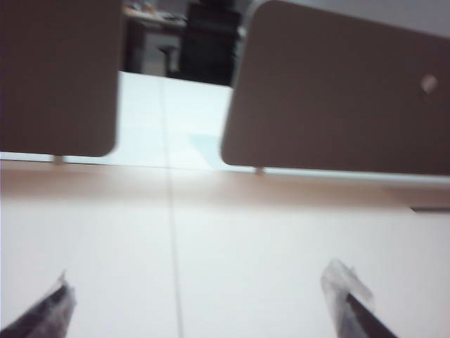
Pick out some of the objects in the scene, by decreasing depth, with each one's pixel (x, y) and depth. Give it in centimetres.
1. black office chair: [207, 53]; 273.1 cm
2. dark gray divider panel: [318, 89]; 62.0 cm
3. dark gray divider panel: [60, 59]; 50.0 cm
4. desk: [245, 255]; 47.9 cm

